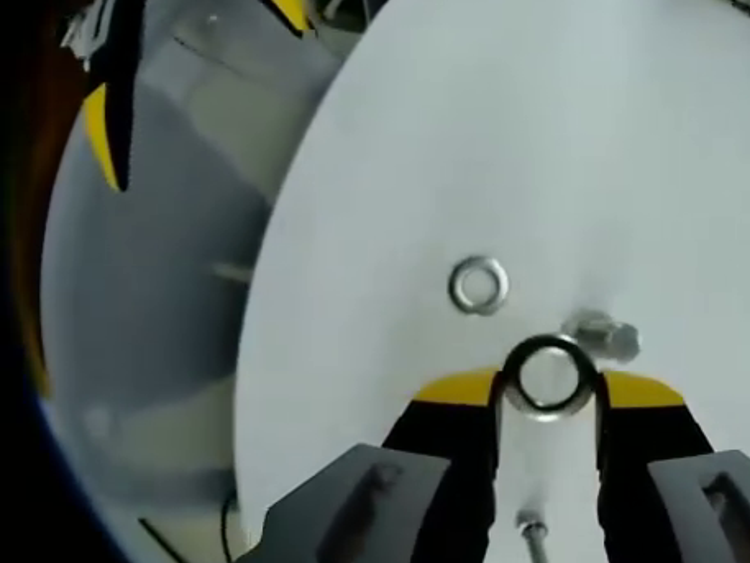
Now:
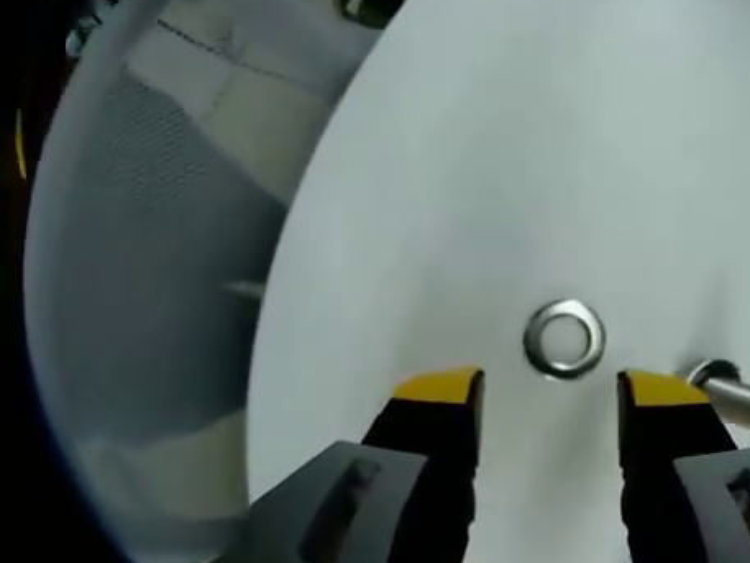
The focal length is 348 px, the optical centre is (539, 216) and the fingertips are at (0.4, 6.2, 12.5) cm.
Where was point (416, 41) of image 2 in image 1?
[384, 56]
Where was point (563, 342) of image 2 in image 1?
[477, 287]
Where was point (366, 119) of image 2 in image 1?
[339, 122]
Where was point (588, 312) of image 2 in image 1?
[500, 267]
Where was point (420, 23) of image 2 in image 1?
[388, 39]
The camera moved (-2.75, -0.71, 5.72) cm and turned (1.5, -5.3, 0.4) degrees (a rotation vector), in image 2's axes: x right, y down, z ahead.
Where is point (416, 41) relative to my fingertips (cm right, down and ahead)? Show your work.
Match in image 1: (384, 56)
Lens distortion: too large to triangulate
Depth ≈ 19.3 cm
Right of the camera ≈ -8.0 cm
Down from the camera ≈ -11.3 cm
Offset = (right, down, depth) - fingertips = (-8.0, -11.3, 19.3) - (0.4, 6.2, 12.5) = (-8.4, -17.5, 6.8) cm
Is that point where the fingertips would close? no
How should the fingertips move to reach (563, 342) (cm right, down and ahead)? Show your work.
Match in image 1: (477, 287)
Lens distortion: small
Without the rotation = (477, 287) rotated by (-1.5, 5.3, -0.4) degrees = (510, 296)
Shift in x = 510 - 563 = -53 px
Pixels from centre = 510 - 539 = -29 px
Depth = (focal length × move right - pixels from centre × move ahead) / shift = (348 × (-2.75) - (-29) × 5.72) / (-53) = (-957 - (-165.88)) / (-53) = -791.12 / (-53) = 14.9 cm
Right of the camera ≈ 1.1 cm
Down from the camera ≈ 5.6 cm
Offset = (right, down, depth) - fingertips = (1.1, 5.6, 14.9) - (0.4, 6.2, 12.5) = (0.7, -0.6, 2.4) cm
Is that point where the fingertips would close? no
